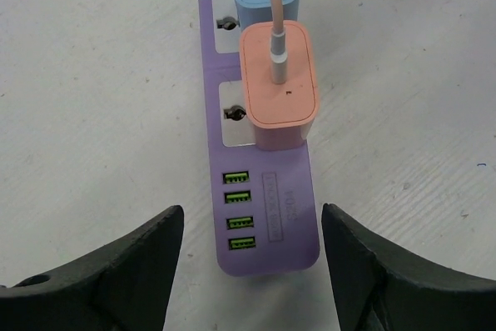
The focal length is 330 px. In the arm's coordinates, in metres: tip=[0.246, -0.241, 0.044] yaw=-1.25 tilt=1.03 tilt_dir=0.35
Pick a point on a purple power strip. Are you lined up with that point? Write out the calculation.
Purple power strip: at (284, 231)
Where the gripper would land if it went straight down: (253, 210)
Offset right in the picture ≈ 0.014 m
Offset up in the picture ≈ -0.010 m
Picture right, in the arm's axes = (cos(yaw), sin(yaw)) = (cos(-1.25), sin(-1.25)) = (0.315, -0.949)
Picture up, in the arm's axes = (-sin(yaw), cos(yaw)) = (0.949, 0.315)
Move = offset right × picture right + offset up × picture up = 0.014 × (0.315, -0.949) + (-0.010) × (0.949, 0.315) = (-0.005, -0.016) m
New position = tip + move = (0.246, -0.241) + (-0.005, -0.016) = (0.241, -0.257) m
Length of the move = √((-0.005)² + (-0.016)²) = 0.017 m
Lined up (within 0.02 m)? 0.017 < 0.02, so yes
